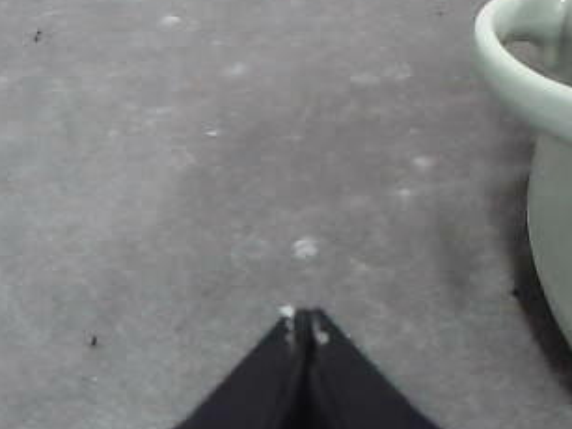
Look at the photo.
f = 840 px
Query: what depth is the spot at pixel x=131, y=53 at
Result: roughly 46.7cm
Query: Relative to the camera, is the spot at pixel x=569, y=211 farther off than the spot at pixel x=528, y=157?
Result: no
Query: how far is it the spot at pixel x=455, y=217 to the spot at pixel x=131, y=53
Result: roughly 22.2cm
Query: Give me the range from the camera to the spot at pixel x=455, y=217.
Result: roughly 33.3cm
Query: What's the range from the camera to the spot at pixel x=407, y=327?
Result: roughly 28.9cm
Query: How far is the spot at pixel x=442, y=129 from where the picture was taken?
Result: roughly 38.6cm
